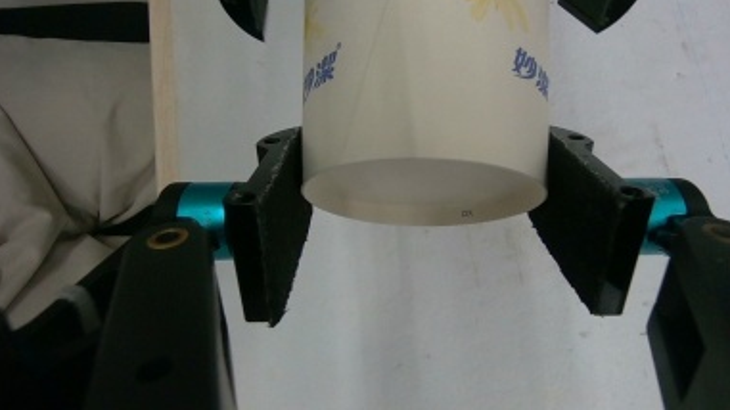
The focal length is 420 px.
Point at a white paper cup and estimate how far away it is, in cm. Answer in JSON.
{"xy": [424, 92], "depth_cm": 6.7}
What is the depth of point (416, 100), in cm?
6.7
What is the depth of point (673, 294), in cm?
7.1
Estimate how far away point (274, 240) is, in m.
0.079
